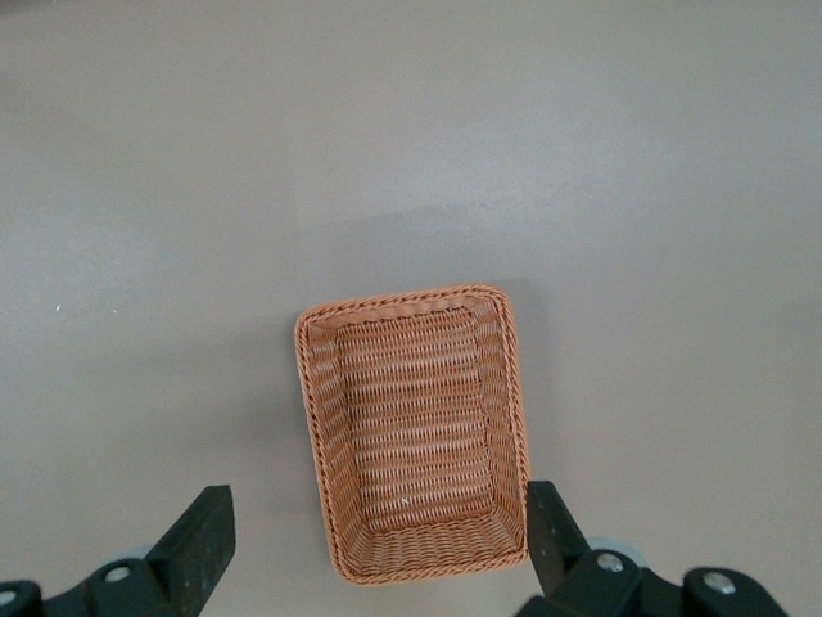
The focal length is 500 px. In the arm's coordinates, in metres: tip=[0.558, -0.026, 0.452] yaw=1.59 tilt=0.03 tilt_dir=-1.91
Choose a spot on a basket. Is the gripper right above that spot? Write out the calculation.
Basket: pixel (409, 375)
Spot straight below the gripper: (412, 321)
Gap right in the picture ≈ -0.005 m
Gap up in the picture ≈ -0.066 m
Picture right, in the arm's axes = (cos(yaw), sin(yaw)) = (cos(1.59), sin(1.59)) = (-0.019, 1.000)
Picture up, in the arm's axes = (-sin(yaw), cos(yaw)) = (-1.000, -0.019)
Move = gap right * picture right + gap up * picture up = -0.005 * (-0.019, 1.000) + (-0.066) * (-1.000, -0.019) = (0.066, -0.004) m
New position = tip + move = (0.558, -0.026) + (0.066, -0.004) = (0.624, -0.030) m
Distance to move = sqrt(0.066^2 + (-0.004)^2) = 0.066 m
Lined up (within 0.02 m)? 0.066 >= 0.02, so no
